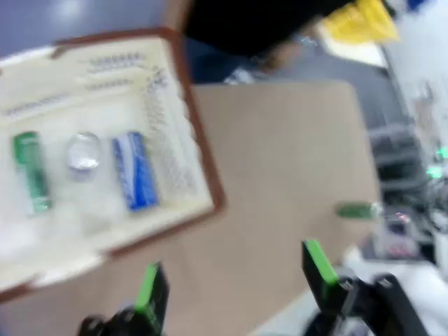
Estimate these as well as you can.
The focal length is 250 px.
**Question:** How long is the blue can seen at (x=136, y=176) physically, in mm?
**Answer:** It measures roughly 127 mm.

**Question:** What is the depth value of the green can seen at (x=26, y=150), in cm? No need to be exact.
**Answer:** Somewhere near 31 cm.

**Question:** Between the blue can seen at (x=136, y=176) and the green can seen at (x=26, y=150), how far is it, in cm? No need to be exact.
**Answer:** Approximately 19 cm.

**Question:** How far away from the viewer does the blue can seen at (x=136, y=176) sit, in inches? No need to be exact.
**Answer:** 16 in from the camera.

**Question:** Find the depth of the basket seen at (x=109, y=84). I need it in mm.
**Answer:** Close to 378 mm.

